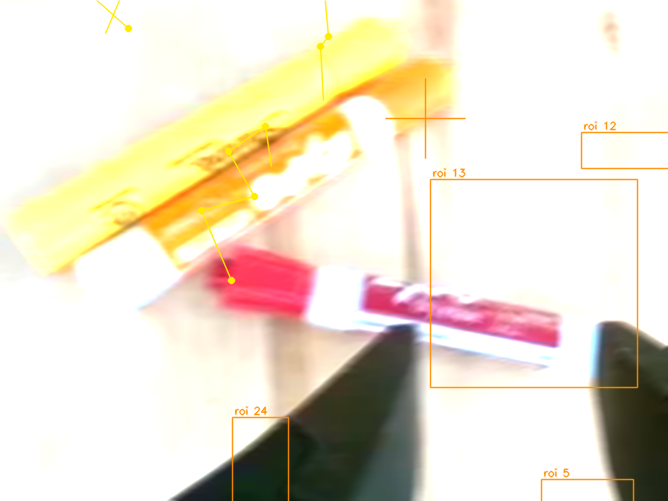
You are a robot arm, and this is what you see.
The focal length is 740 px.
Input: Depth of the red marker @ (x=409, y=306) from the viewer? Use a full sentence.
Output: The distance from the camera to the red marker @ (x=409, y=306) is 8.4 inches.
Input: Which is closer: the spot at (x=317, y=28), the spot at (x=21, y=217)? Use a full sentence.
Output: Between the spot at (x=317, y=28) and the spot at (x=21, y=217), the one closer to the camera is the spot at (x=21, y=217).
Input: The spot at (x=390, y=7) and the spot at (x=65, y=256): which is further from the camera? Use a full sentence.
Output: Looking at the spot at (x=390, y=7) and the spot at (x=65, y=256), the one further back is the spot at (x=390, y=7).
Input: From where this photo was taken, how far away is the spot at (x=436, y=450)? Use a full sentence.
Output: The image puts the spot at (x=436, y=450) at a depth of 8.9 inches.
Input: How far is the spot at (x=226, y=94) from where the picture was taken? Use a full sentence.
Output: As far as I can tell, the spot at (x=226, y=94) is 8.5 inches from the camera.
